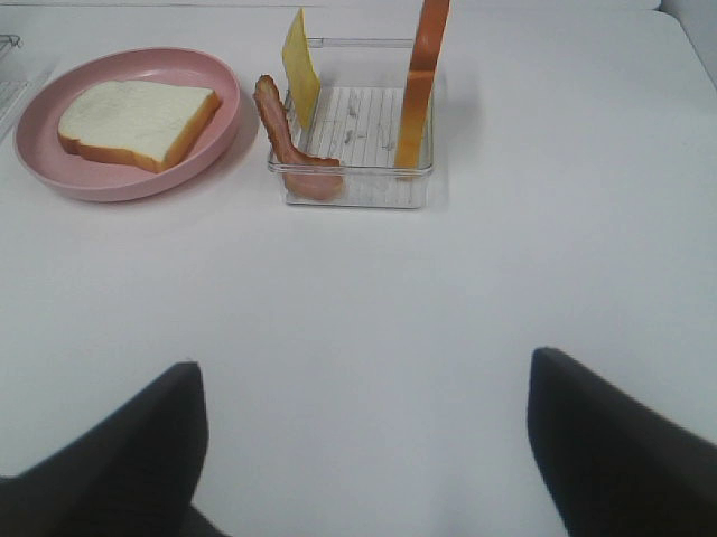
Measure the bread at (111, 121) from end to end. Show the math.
True size ≈ 12.9 cm
Endpoints: (62, 116), (201, 132)
Apparent size = √((201 − 62)² + (132 − 116)²) = 140 px
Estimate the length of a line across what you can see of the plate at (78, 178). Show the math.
True size ≈ 19.7 cm
Endpoints: (17, 153), (238, 98)
Apparent size = √((238 − 17)² + (153 − 98)²) = 228 px
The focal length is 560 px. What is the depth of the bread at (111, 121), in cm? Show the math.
Depth = focal length × true size / apparent size = 560 × 12.9 / 140 = 51.6 cm
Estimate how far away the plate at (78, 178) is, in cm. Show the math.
Depth = focal length × true size / apparent size = 560 × 19.7 / 228 = 48.4 cm
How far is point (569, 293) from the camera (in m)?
0.413
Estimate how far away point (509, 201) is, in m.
0.474
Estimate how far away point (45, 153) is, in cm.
51.5
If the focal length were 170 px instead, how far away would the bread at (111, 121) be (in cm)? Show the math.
Depth = focal length × true size / apparent size = 170 × 12.9 / 140 = 15.7 cm
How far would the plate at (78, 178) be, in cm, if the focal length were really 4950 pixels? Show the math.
Depth = focal length × true size / apparent size = 4950 × 19.7 / 228 = 427.7 cm
